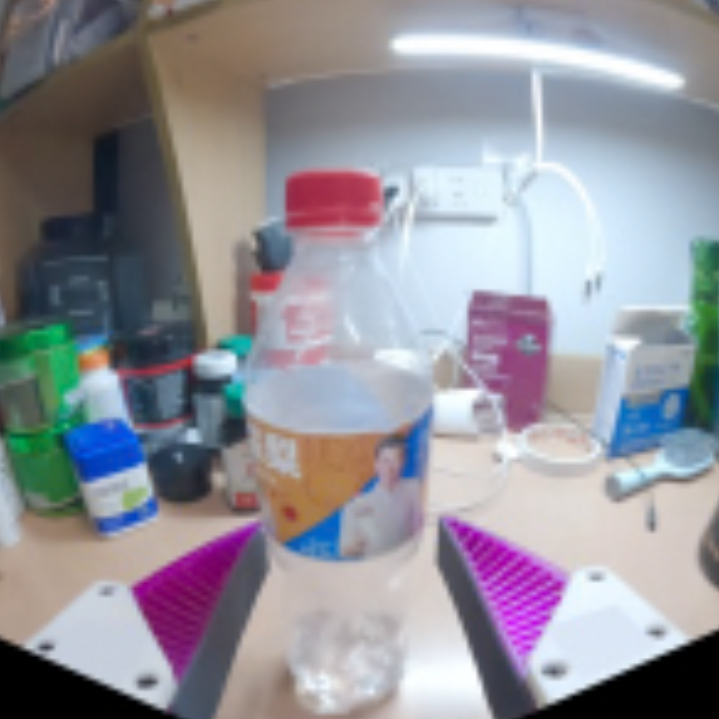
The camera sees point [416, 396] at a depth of 12.4 centimeters.
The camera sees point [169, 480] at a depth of 35.1 centimeters.
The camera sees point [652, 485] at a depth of 35.6 centimeters.
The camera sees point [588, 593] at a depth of 8.1 centimeters.
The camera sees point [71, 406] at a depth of 32.2 centimeters.
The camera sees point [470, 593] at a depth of 10.4 centimeters.
